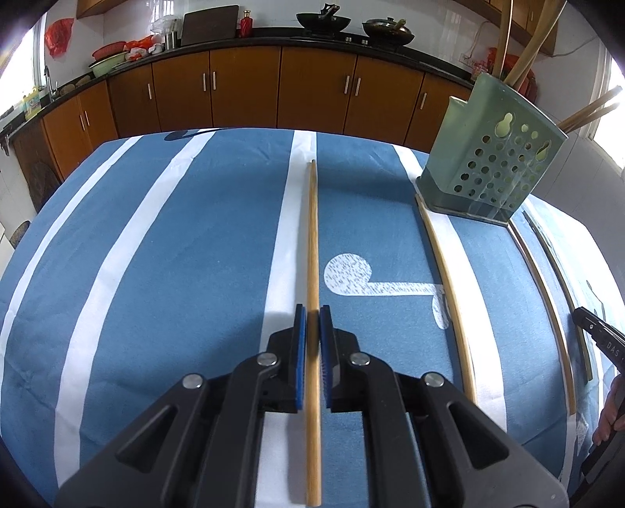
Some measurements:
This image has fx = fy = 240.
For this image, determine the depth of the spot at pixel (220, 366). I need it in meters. Estimated at 0.107m.
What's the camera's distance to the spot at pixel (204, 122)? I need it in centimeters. Estimated at 116.1cm.
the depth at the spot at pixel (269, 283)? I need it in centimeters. Somewhere near 14.3cm.
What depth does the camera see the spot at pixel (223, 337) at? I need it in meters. I'd estimate 0.118m.
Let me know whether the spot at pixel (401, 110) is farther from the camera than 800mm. Yes.
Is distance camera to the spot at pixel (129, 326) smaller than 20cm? Yes.
